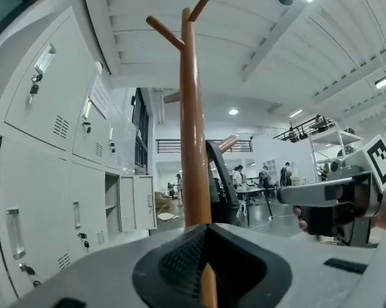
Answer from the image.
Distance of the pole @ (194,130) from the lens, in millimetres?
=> About 162 mm
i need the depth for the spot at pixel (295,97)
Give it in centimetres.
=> About 212.3 cm
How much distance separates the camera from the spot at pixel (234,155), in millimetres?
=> About 4787 mm
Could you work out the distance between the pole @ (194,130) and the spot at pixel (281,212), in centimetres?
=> About 391.0 cm
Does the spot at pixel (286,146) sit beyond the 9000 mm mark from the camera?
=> No
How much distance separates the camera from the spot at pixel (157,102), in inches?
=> About 213.4 in
